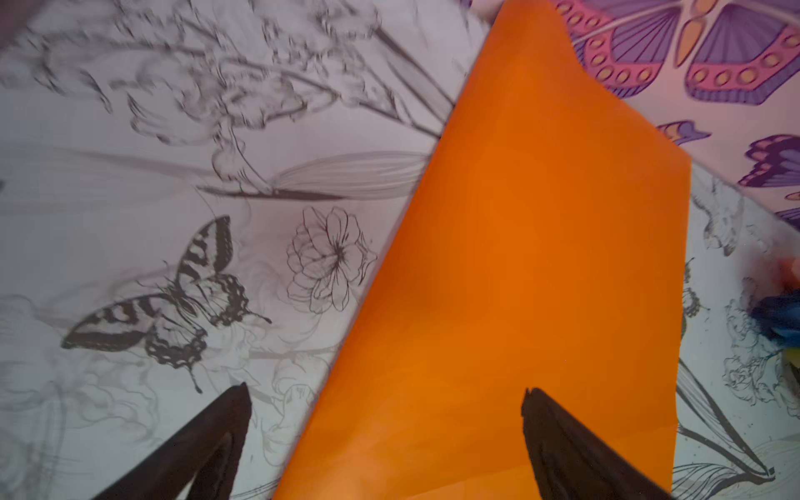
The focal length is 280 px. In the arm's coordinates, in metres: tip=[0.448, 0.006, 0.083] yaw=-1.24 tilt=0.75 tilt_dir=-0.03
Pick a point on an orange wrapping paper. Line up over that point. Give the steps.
Orange wrapping paper: pixel (526, 290)
Where the gripper would land: (340, 367)
Offset right in the picture ≈ 0.142 m
Offset up in the picture ≈ 0.044 m
Picture right, in the arm's axes = (cos(yaw), sin(yaw)) = (cos(-1.24), sin(-1.24)) = (0.325, -0.946)
Picture up, in the arm's axes = (-sin(yaw), cos(yaw)) = (0.946, 0.325)
Move = offset right * picture right + offset up * picture up = 0.142 * (0.325, -0.946) + 0.044 * (0.946, 0.325) = (0.088, -0.120) m
Goal = tip + move = (0.448, 0.006) + (0.088, -0.120) = (0.536, -0.114) m
Distance to move = sqrt(0.088^2 + (-0.120)^2) = 0.149 m
Already lined up (within 0.02 m)? 0.149 >= 0.02, so no
